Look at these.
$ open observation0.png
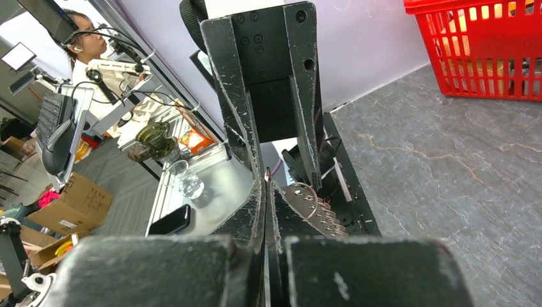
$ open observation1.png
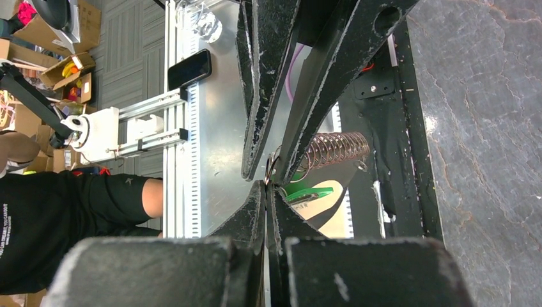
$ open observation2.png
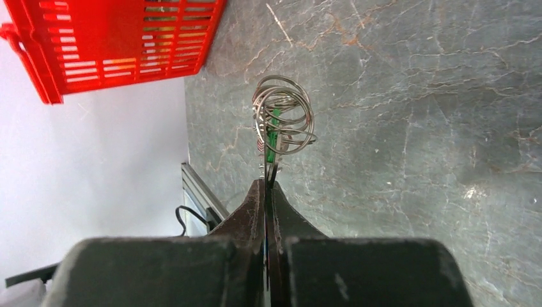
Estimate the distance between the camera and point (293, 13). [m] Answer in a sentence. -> Point (293, 13) lies at roughly 0.27 m from the camera.
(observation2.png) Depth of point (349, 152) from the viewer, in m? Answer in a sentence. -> The estimated depth of point (349, 152) from the camera is 0.23 m.
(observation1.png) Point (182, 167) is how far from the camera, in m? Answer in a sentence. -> The z-distance from the camera to point (182, 167) is 0.71 m.
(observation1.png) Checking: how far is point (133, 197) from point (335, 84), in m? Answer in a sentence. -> As the crow flies, point (133, 197) to point (335, 84) is 0.91 m.
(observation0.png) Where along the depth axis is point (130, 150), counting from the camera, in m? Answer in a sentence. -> As far as I can tell, point (130, 150) is 1.51 m from the camera.
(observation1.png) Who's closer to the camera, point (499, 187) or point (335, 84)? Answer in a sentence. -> Comparing how far point (499, 187) and point (335, 84) are from the camera, the nearer is point (335, 84).
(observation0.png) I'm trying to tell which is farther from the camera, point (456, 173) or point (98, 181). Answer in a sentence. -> Comparing point (98, 181) and point (456, 173), the more distant object is point (98, 181).
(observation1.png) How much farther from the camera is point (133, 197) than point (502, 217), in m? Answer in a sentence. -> Point (133, 197) sits deeper in the scene than point (502, 217), by 0.47 m.
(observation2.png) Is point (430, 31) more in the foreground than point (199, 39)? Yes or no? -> yes
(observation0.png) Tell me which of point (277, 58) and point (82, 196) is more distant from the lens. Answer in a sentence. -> Between point (277, 58) and point (82, 196), the one lying at greater depth is point (82, 196).
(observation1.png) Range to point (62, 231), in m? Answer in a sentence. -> Looking through the camera, point (62, 231) is about 0.83 m away.
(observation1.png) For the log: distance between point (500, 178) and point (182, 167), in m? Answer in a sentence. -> The 3D distance between point (500, 178) and point (182, 167) comes to 0.64 m.
